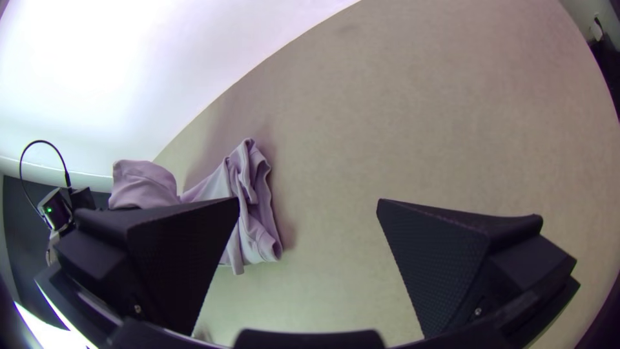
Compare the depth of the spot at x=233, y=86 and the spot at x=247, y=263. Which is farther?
The spot at x=233, y=86.
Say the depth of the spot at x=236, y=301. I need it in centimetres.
32.3 cm.
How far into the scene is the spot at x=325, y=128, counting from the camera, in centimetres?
26.2 cm.
